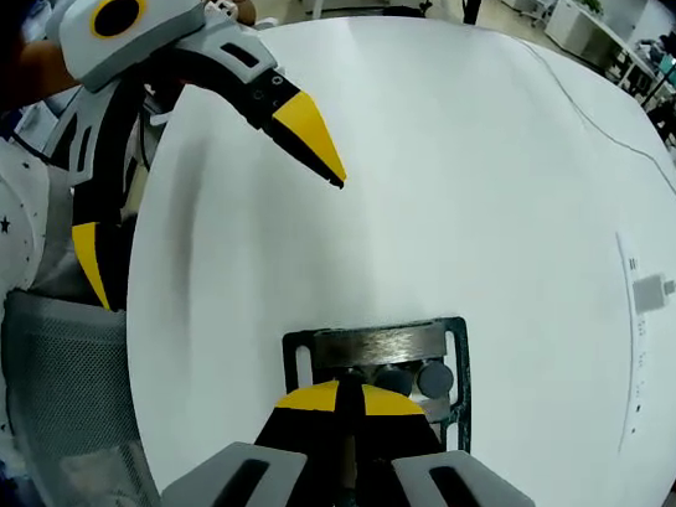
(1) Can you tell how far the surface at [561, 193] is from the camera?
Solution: The range from the camera to the surface at [561, 193] is 20.6 centimeters.
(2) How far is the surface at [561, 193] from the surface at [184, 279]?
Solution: Taking depth into account, the surface at [561, 193] and the surface at [184, 279] are 39.4 centimeters apart.
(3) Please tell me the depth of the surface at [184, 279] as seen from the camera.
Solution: From where the picture was taken, the surface at [184, 279] is about 21.0 centimeters away.
